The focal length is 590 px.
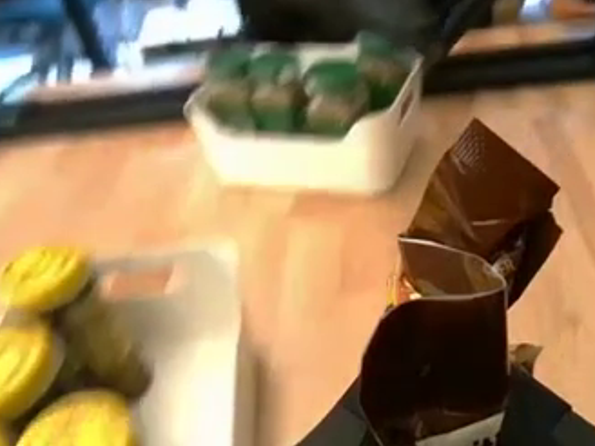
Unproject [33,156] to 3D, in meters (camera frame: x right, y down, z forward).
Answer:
(-0.297, -0.074, 0.708)

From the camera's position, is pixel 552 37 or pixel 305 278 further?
pixel 552 37

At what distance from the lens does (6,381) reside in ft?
0.884

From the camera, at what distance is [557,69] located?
0.636 m

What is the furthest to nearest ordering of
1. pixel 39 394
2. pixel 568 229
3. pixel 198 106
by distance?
pixel 198 106, pixel 568 229, pixel 39 394

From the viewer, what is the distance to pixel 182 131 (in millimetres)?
695

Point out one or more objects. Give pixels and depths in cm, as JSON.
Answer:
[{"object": "red-orange packet", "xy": [452, 354], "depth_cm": 6.8}]

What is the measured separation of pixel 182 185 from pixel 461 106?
1.009ft

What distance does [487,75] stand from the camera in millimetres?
648

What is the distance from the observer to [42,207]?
0.616m

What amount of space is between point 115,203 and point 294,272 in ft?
0.737

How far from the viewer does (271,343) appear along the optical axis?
0.410 m

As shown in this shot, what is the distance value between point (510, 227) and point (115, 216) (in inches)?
20.78

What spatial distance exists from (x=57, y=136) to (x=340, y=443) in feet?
2.436

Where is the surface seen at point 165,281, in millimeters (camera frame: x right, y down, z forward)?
(-86, 39, 398)

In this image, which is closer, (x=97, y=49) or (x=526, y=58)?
(x=526, y=58)

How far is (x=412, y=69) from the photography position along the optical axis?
53.3cm

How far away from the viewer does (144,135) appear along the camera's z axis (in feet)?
2.306
